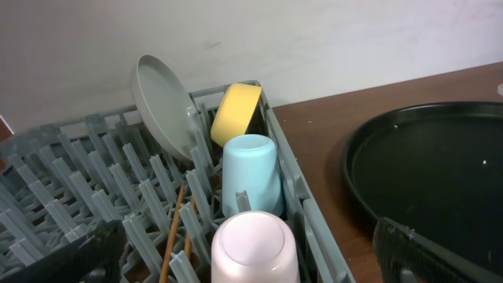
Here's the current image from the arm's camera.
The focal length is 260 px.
For the jaws to point directly at the pink cup, the camera frame direction is down.
Relative to the jaws, the side-to-side position of the pink cup is 0.2cm right.
